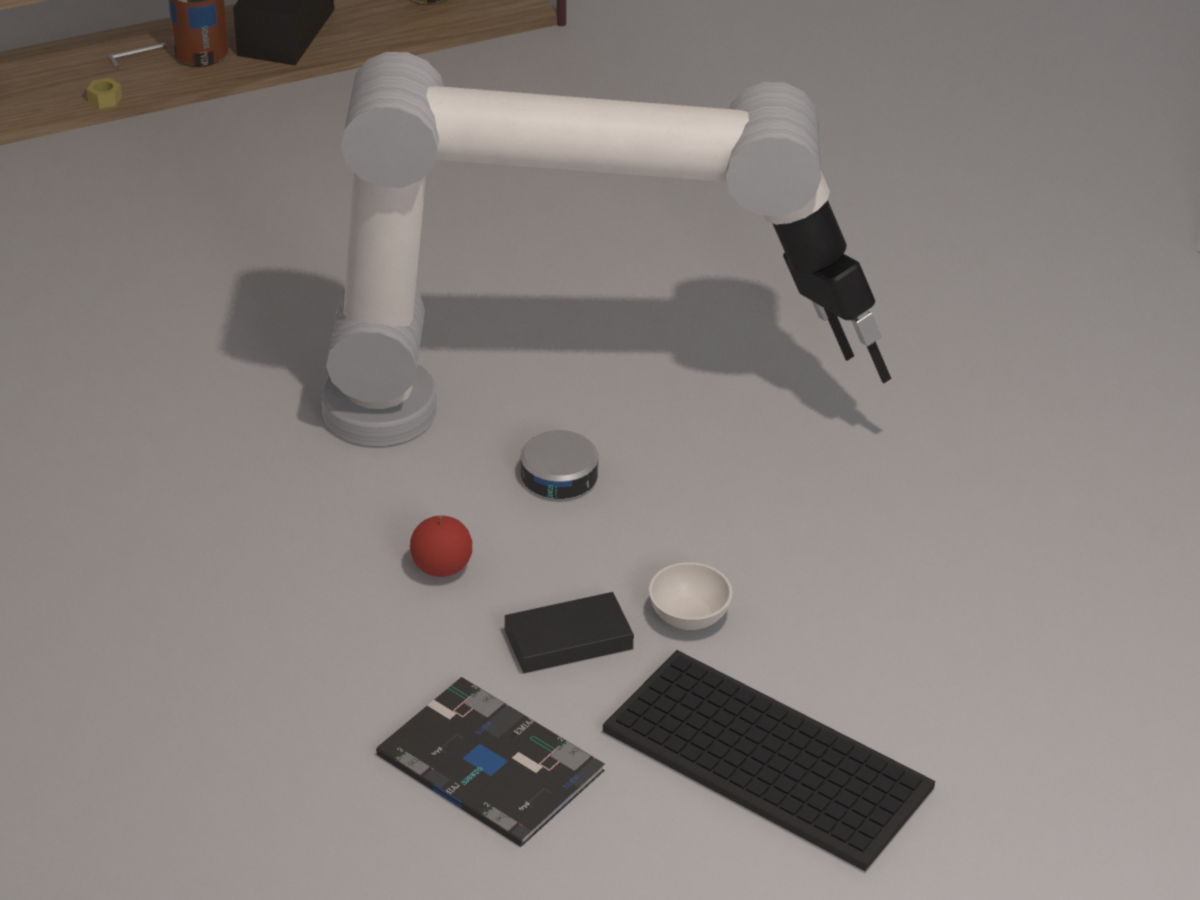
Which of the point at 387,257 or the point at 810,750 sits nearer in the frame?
the point at 810,750

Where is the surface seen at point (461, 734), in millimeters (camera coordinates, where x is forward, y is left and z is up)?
(2498, 135, -278)

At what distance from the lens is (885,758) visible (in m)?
2.48

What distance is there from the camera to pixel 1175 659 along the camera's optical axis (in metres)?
2.61

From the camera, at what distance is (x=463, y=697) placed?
8.322 ft

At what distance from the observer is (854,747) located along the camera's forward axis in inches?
98.06

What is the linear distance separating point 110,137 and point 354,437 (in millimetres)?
707

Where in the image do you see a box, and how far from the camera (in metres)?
[568, 632], 2.592 metres

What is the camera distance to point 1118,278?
3112mm

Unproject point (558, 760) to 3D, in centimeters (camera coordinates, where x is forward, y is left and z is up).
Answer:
(247.5, 4.0, -30.0)

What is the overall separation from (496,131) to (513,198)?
606 mm

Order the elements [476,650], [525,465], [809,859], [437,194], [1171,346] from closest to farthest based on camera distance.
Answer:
[809,859] < [476,650] < [525,465] < [1171,346] < [437,194]

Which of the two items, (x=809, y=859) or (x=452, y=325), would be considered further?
(x=452, y=325)

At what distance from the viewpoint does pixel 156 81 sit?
11.091 ft

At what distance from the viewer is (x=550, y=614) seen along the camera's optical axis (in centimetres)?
261.1

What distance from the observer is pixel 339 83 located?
134.34 inches

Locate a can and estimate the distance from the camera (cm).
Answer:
(559, 464), 277.2 cm

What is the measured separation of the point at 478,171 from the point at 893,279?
0.56m

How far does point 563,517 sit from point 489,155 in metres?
0.41
